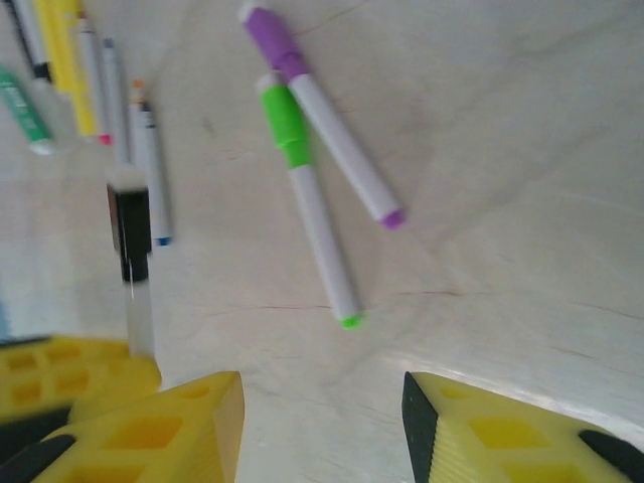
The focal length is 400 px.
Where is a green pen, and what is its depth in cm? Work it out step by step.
Location: (285, 116)
Edges: (269, 73), (357, 327)
Apparent size = √((357 - 269)² + (327 - 73)²) = 269 px
Physical size ≈ 11.4 cm
Depth = focal length · physical size / apparent size = 400 · 11.4 / 269 = 17.0 cm
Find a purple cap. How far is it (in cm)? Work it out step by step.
Location: (267, 29)
Edges: (262, 52), (290, 34)
Apparent size = √((290 - 262)² + (52 - 34)²) = 33 px
Physical size ≈ 1.4 cm
Depth = focal length · physical size / apparent size = 400 · 1.4 / 33 = 17.0 cm
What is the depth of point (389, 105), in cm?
14.7
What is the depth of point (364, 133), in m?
0.16
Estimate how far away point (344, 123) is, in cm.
16.0
